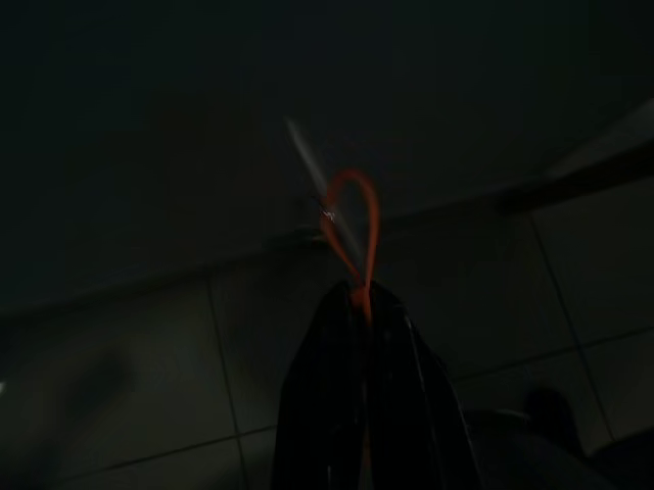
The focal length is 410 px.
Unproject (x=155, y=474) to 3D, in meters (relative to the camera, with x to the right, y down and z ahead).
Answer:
(-0.276, 0.366, 0.646)

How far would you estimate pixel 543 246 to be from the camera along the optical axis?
68.6 cm

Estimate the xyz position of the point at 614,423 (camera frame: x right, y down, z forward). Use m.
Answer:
(0.455, 0.281, 0.640)

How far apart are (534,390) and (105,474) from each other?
70.3cm

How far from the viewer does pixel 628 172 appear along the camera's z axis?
0.481 m

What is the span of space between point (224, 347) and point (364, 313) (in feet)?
2.058

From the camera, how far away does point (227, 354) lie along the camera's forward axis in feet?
2.213

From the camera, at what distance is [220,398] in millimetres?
665

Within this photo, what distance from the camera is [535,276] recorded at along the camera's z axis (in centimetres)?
67.9

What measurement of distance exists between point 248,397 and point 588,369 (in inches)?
21.75

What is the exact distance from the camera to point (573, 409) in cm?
64.3

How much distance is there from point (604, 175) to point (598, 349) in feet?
1.008

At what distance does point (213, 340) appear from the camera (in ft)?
2.232

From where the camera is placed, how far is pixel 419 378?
7.6 cm

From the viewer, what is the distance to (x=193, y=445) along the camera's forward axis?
65.4 cm

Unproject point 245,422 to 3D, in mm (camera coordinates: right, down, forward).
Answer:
(-133, 285, 657)
